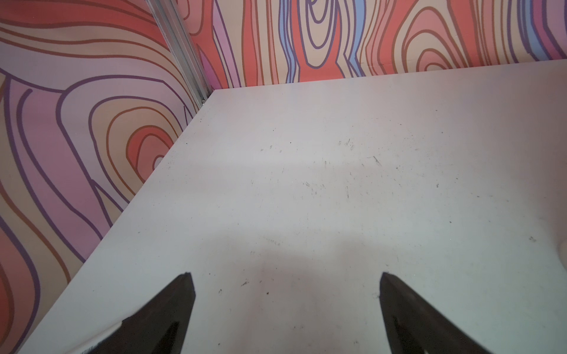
pixel (92, 147) distance from viewpoint: 27.1 centimetres.
depth to pixel (223, 57): 42.5 centimetres.
depth at pixel (487, 265): 15.0 centimetres.
pixel (92, 147) / pixel (487, 265) distance: 44.6 centimetres.
